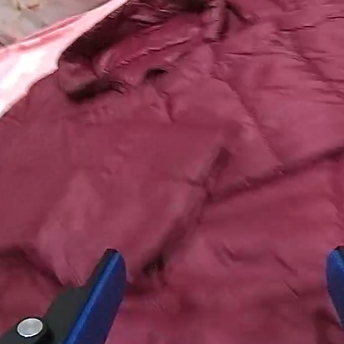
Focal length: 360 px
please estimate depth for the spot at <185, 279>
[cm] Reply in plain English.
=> It's roughly 19.8 cm from the lens.
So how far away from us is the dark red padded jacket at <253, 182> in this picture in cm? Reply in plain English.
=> 22.0 cm from the camera.
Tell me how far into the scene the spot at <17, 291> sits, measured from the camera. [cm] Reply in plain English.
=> 25.0 cm.
